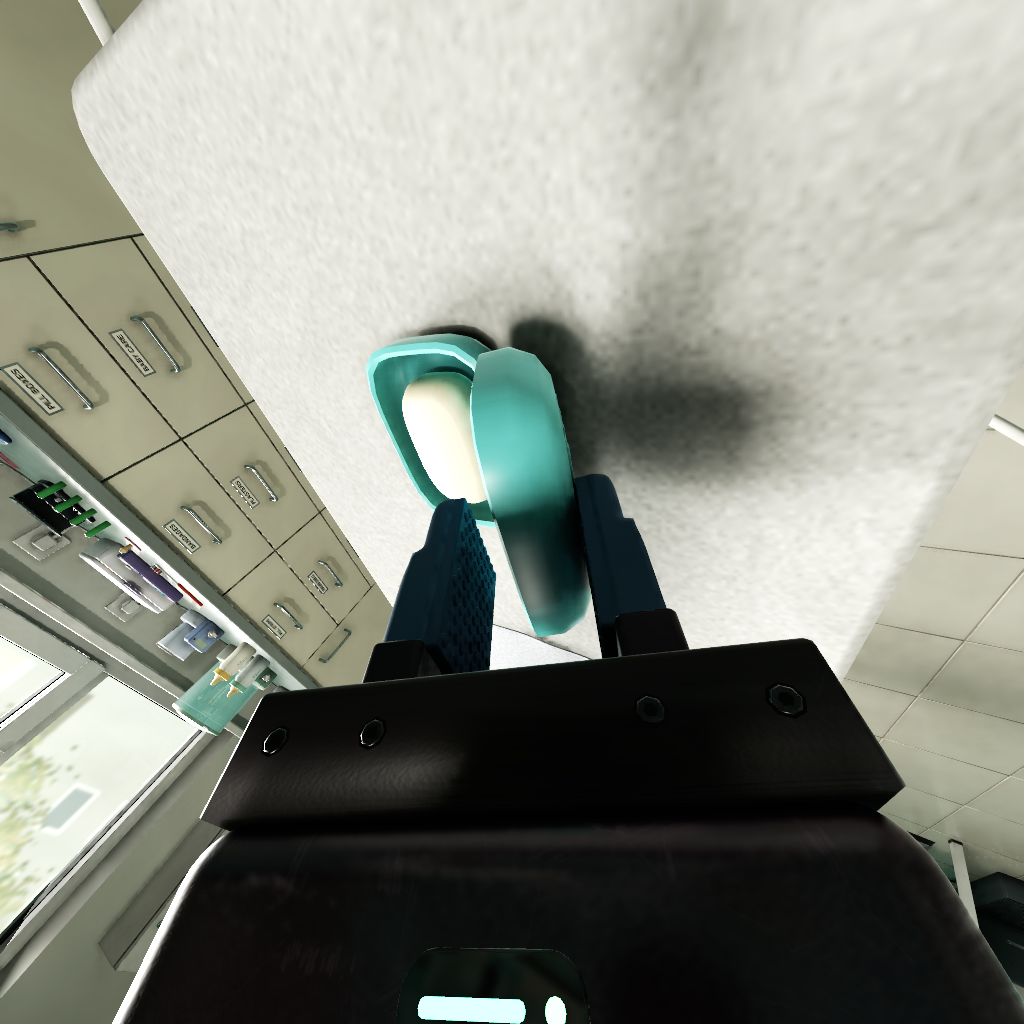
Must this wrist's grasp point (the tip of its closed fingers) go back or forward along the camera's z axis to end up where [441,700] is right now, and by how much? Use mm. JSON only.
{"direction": "back", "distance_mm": 66}

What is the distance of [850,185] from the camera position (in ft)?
0.32

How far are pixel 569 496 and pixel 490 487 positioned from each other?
23 millimetres

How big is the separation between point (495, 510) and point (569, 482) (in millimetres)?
22

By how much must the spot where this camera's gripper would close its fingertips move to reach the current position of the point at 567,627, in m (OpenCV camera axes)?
(0.014, 0.035, 0.011)

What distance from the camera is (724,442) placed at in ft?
0.50

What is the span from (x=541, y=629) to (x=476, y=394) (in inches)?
3.26

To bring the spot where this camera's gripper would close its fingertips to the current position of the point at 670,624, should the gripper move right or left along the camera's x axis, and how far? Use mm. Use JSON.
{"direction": "right", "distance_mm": 22}

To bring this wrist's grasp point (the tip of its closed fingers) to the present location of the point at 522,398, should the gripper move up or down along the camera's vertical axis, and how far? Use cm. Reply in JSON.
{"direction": "up", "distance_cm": 3.6}

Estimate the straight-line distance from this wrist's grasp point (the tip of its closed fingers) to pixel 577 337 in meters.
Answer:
0.08

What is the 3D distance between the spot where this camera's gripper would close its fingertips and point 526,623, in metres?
0.20

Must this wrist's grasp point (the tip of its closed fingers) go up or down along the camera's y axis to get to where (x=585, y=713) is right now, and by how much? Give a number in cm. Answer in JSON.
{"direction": "down", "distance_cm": 2.3}

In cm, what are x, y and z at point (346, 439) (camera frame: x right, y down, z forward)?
(-11.0, -4.8, 26.3)

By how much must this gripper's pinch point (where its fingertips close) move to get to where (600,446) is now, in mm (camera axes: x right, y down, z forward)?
(34, -36, 48)

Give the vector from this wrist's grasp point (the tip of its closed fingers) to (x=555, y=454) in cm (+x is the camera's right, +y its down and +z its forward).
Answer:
(0.5, -2.1, -3.0)

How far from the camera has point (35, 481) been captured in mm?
1058

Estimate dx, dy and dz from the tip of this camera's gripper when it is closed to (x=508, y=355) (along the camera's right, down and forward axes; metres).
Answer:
(-0.007, -0.054, -0.011)

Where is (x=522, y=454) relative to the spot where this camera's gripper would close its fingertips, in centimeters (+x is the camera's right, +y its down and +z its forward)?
(-0.4, -2.1, -3.3)

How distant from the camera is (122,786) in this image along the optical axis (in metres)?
2.82

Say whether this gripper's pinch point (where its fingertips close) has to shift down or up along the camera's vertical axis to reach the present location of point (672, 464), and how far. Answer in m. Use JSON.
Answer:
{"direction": "up", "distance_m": 0.027}
